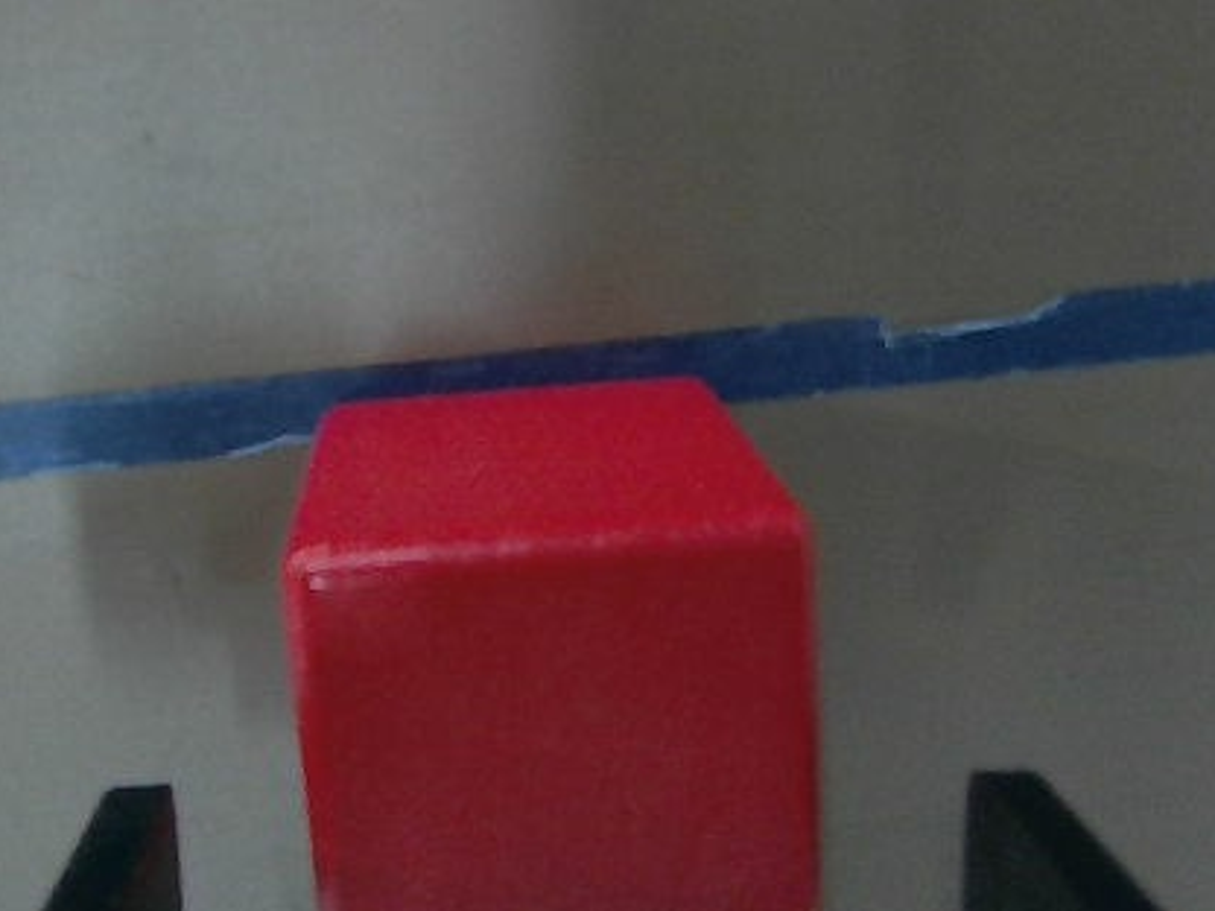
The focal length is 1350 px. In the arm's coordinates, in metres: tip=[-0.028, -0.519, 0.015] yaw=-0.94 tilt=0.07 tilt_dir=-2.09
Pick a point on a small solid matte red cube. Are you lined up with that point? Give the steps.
Small solid matte red cube: pixel (556, 687)
Where the gripper would land: (562, 814)
Offset right in the picture ≈ -0.003 m
Offset up in the picture ≈ 0.030 m
Picture right, in the arm's axes = (cos(yaw), sin(yaw)) = (cos(-0.94), sin(-0.94)) = (0.590, -0.808)
Picture up, in the arm's axes = (-sin(yaw), cos(yaw)) = (0.808, 0.590)
Move = offset right * picture right + offset up * picture up = -0.003 * (0.590, -0.808) + 0.030 * (0.808, 0.590) = (0.022, 0.020) m
New position = tip + move = (-0.028, -0.519) + (0.022, 0.020) = (-0.006, -0.499) m
Length of the move = sqrt(0.022^2 + 0.020^2) = 0.030 m
Lined up (within 0.02 m)? 0.030 >= 0.02, so no
